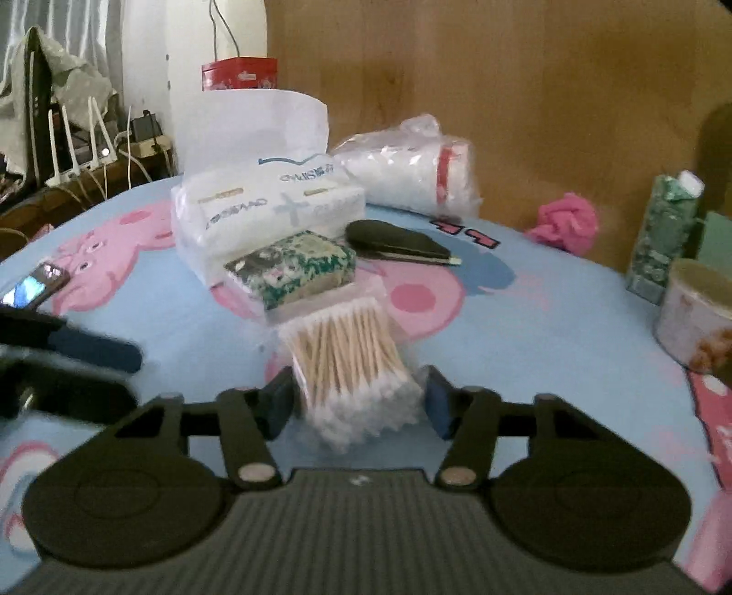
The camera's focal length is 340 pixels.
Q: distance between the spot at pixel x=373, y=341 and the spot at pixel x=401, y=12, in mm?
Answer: Roughly 444 mm
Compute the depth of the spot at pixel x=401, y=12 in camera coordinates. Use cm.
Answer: Roughly 33.4 cm
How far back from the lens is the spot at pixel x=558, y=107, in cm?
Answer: Roughly 28.4 cm
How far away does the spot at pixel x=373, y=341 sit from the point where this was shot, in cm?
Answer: Roughly 13.7 cm
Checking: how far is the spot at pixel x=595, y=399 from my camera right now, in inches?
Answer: Roughly 5.7 in
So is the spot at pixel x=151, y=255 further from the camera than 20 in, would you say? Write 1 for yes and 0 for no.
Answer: 0
